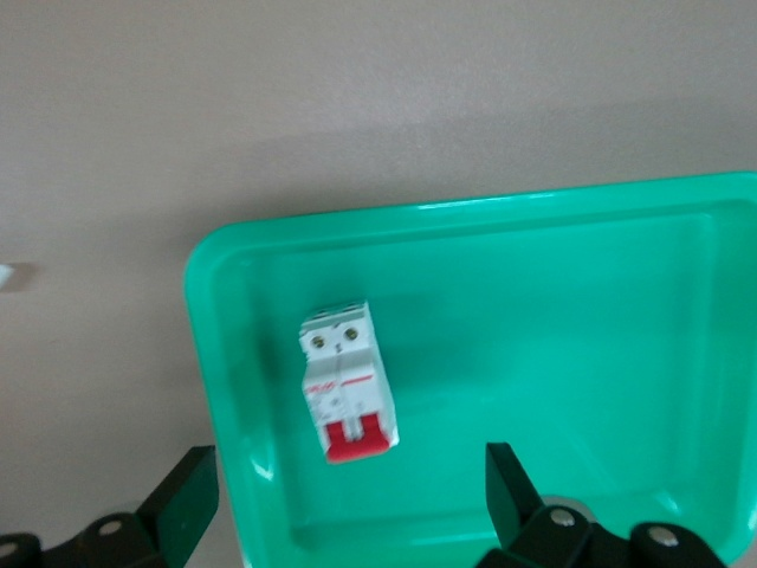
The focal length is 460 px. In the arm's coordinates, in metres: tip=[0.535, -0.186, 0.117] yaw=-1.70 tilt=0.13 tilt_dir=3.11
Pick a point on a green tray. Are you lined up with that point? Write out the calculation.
Green tray: pixel (568, 355)
Spot straight below the gripper: (356, 372)
Offset right in the image: about 0.134 m
Offset up in the image: about -0.019 m, after correcting for the viewing angle (in raw pixels, the point is above the landing spot)
Image right, in the arm's axes = (cos(yaw), sin(yaw)) = (cos(-1.70), sin(-1.70)) = (-0.129, -0.992)
Image up, in the arm's axes = (-sin(yaw), cos(yaw)) = (0.992, -0.129)
Move = offset right * image right + offset up * image up = 0.134 * (-0.129, -0.992) + (-0.019) * (0.992, -0.129) = (-0.036, -0.130) m
New position = tip + move = (0.535, -0.186) + (-0.036, -0.130) = (0.499, -0.316) m
Length of the move = sqrt((-0.036)^2 + (-0.130)^2) = 0.135 m
Lined up (within 0.02 m)? 0.135 >= 0.02, so no
